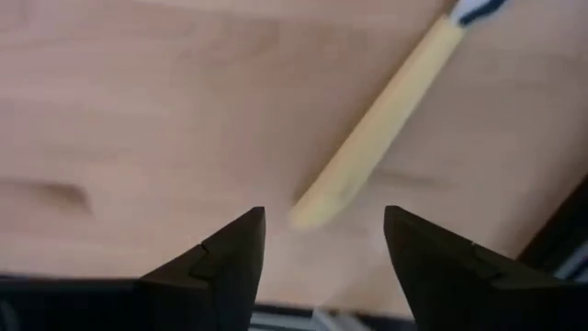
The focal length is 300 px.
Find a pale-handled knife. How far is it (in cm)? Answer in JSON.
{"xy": [377, 131], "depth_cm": 13.1}
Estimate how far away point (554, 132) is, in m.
0.13
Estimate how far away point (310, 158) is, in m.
0.14
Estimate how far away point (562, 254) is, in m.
0.15
